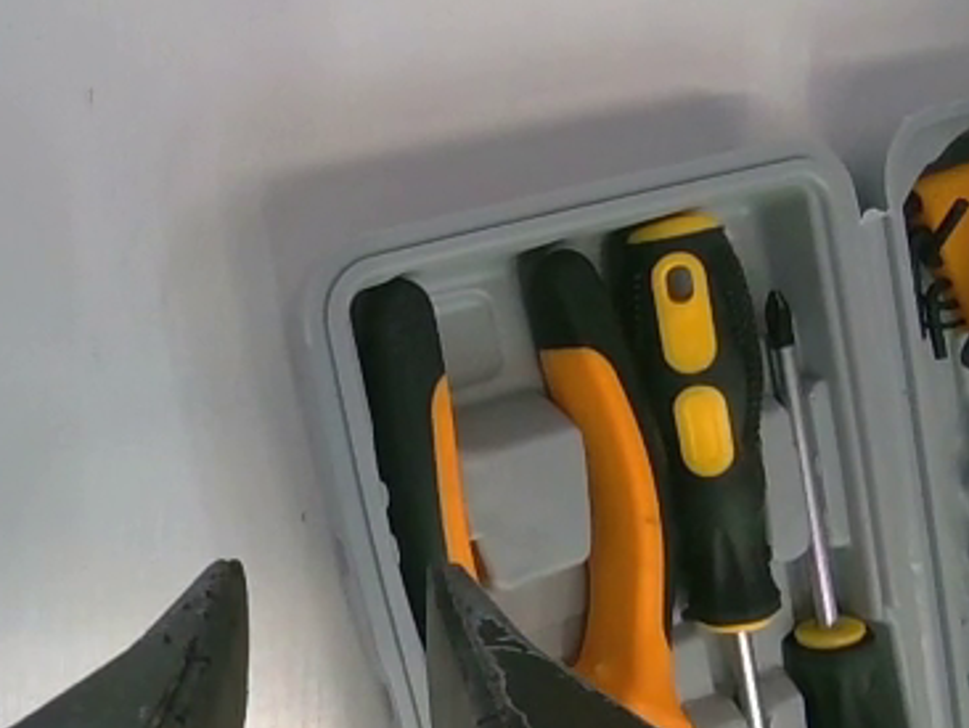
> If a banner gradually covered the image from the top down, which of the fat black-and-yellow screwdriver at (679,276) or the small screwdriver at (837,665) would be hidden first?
the fat black-and-yellow screwdriver
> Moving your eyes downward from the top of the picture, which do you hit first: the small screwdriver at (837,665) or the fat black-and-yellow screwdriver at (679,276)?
the fat black-and-yellow screwdriver
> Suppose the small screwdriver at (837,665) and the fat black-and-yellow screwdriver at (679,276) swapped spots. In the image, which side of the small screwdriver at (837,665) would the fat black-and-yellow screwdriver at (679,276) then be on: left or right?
right
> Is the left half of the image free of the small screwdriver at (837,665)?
yes
